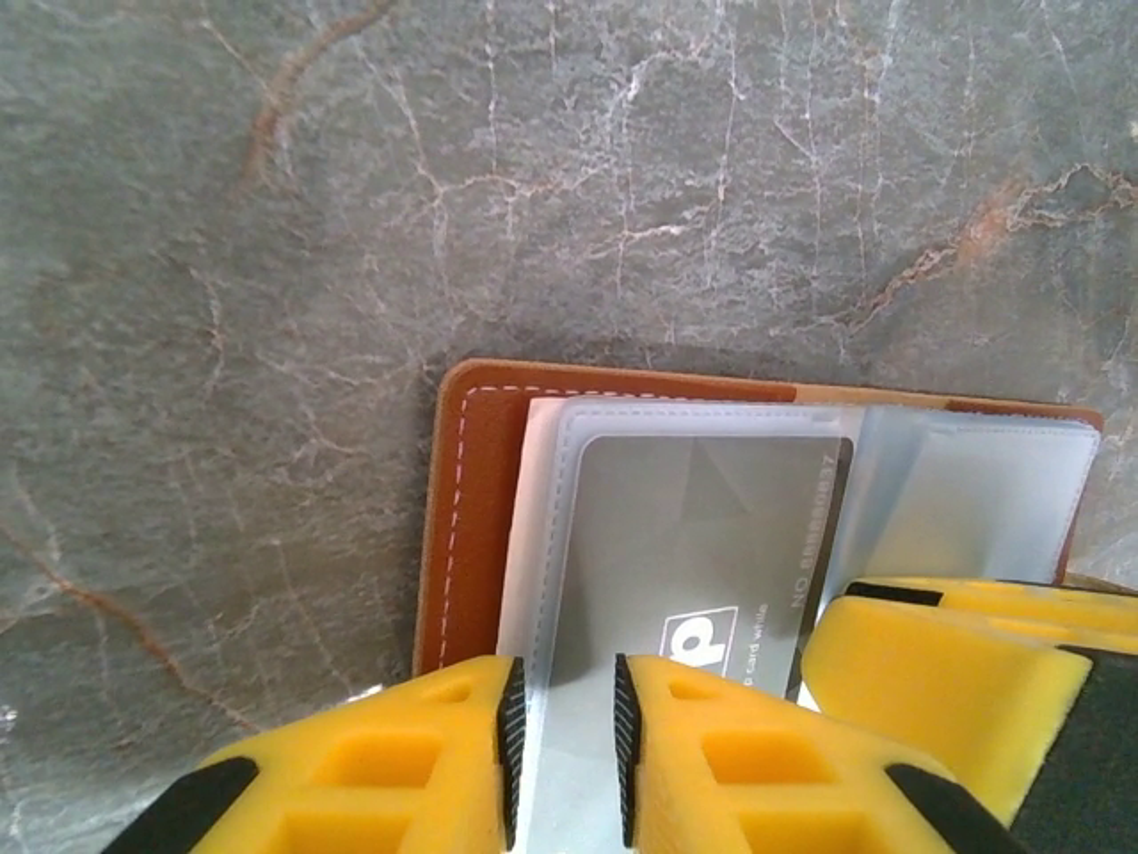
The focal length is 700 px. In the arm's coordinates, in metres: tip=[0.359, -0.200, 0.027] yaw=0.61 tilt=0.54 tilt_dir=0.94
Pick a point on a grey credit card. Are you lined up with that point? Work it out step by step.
Grey credit card: at (701, 538)
Spot straight below the gripper: (556, 672)
Error right in the image ~ 0.024 m
Error up in the image ~ 0.015 m
Image right, in the arm's axes = (cos(yaw), sin(yaw)) = (cos(0.61), sin(0.61)) = (0.820, 0.573)
Image up, in the arm's axes = (-sin(yaw), cos(yaw)) = (-0.573, 0.820)
Move = error right * image right + error up * image up = 0.024 * (0.820, 0.573) + 0.015 * (-0.573, 0.820) = (0.011, 0.026) m
Target = tip + move = (0.359, -0.200) + (0.011, 0.026) = (0.370, -0.174) m
Length of the move = sqrt(0.011**2 + 0.026**2) = 0.028 m
Lined up (within 0.02 m)? 0.028 >= 0.02, so no
